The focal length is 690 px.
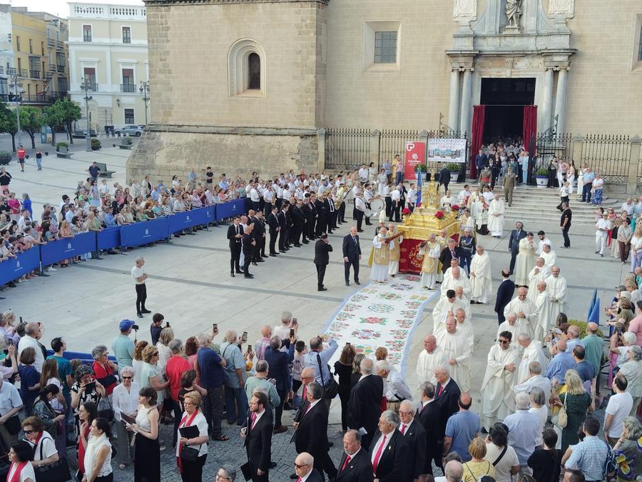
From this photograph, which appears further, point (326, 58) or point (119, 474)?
point (326, 58)

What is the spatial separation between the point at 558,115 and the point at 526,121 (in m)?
1.28

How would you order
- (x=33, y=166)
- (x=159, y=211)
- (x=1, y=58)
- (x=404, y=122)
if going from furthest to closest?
(x=1, y=58) > (x=33, y=166) > (x=404, y=122) > (x=159, y=211)

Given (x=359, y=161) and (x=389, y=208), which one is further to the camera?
(x=359, y=161)

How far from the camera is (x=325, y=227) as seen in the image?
22595mm

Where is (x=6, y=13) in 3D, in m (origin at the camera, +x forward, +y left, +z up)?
(64.93, 29.18, 21.02)

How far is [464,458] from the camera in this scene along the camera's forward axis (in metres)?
7.91

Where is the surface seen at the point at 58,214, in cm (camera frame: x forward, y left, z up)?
(2069, 777, 78)

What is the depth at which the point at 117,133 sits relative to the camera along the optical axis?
214ft

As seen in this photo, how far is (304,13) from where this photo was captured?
30.2 m

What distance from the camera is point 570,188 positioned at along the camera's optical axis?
2524cm

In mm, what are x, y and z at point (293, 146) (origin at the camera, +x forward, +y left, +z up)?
(31325, 1235, 4275)

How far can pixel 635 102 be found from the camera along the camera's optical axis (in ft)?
90.7

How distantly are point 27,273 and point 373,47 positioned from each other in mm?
19532

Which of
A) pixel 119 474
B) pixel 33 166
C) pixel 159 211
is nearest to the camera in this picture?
pixel 119 474

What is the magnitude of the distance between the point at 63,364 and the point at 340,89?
965 inches

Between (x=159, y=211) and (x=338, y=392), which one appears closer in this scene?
(x=338, y=392)

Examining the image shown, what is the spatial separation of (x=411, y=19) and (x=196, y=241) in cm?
1475

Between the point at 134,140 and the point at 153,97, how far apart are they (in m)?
25.9

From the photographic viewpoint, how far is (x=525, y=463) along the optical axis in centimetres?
852

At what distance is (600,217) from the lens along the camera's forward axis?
20.6m

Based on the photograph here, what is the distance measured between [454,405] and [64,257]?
510 inches

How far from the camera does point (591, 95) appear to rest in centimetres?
2814
